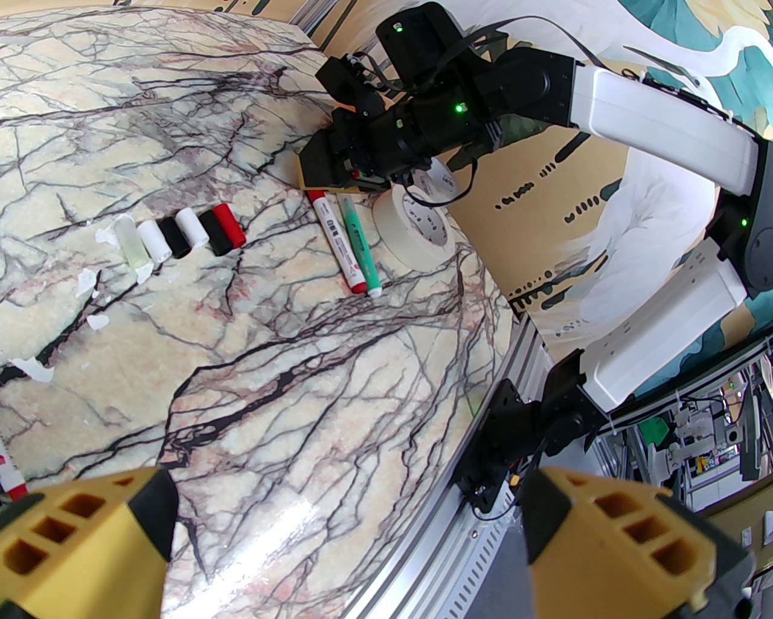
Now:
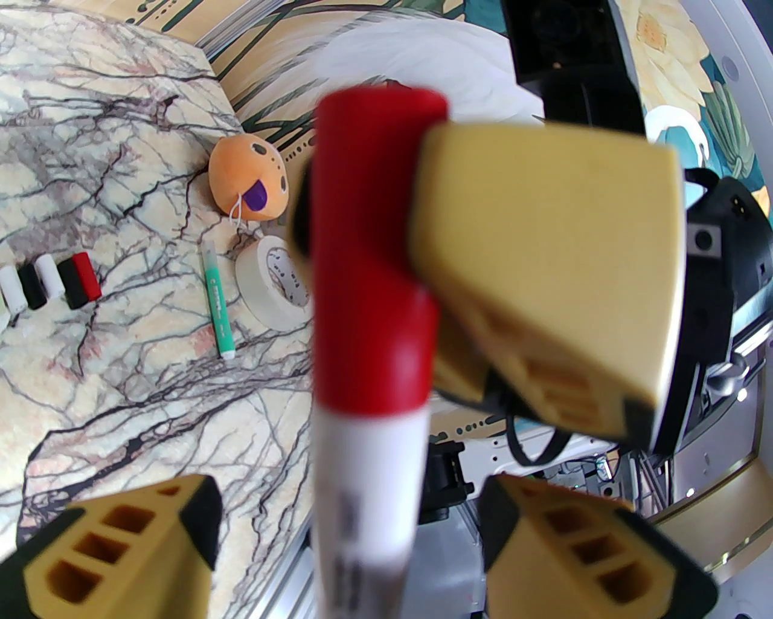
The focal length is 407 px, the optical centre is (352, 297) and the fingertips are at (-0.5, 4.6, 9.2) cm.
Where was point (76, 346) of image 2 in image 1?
[224, 288]
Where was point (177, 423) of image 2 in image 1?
[328, 357]
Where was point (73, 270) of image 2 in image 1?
[215, 220]
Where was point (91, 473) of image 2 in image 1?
[240, 406]
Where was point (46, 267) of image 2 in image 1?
[187, 219]
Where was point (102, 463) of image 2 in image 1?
[252, 397]
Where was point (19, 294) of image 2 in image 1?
[162, 244]
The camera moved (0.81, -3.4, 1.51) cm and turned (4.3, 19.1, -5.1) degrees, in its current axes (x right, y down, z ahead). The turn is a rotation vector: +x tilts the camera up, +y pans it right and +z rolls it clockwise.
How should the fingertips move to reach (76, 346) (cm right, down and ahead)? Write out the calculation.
In image 1: (224, 288)
Lens distortion: too large to triangulate
Estimated depth ≈ 23.9 cm
Right of the camera ≈ -20.0 cm
Down from the camera ≈ 3.5 cm
From the fingertips = (right, down, depth) - fingertips = (-20.0, 3.5, 23.9) - (-0.5, 4.6, 9.2) = (-19.5, -1.1, 14.7) cm
Would the fingertips close on that exact spot? no
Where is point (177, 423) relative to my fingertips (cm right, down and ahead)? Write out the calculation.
In image 1: (328, 357)
Lens distortion: too large to triangulate
Estimated depth ≈ 29.6 cm
Right of the camera ≈ -14.3 cm
Down from the camera ≈ 10.3 cm
From the fingertips = (right, down, depth) - fingertips = (-14.3, 10.3, 29.6) - (-0.5, 4.6, 9.2) = (-13.8, 5.7, 20.4) cm
Would the fingertips close on that exact spot? no
